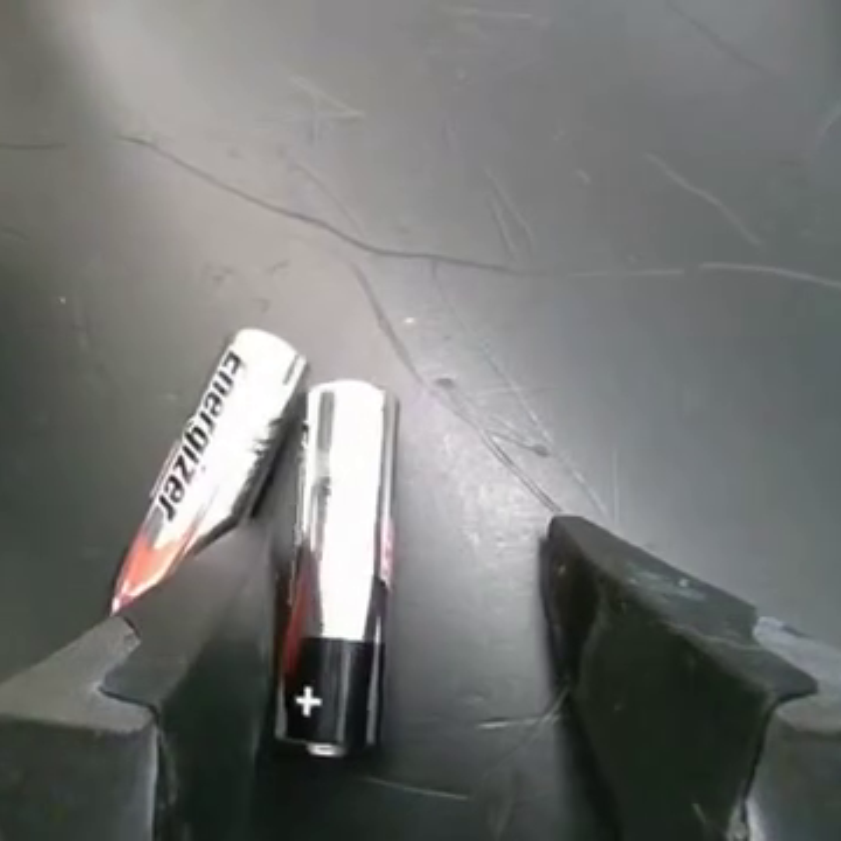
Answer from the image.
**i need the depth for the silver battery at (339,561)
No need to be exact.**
Approximately 10 cm

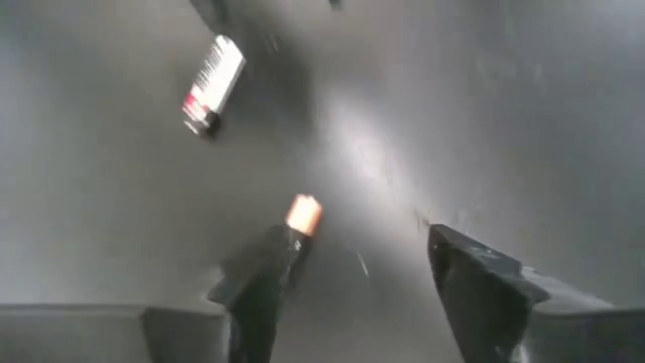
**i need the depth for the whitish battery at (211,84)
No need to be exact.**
Approximately 17 cm

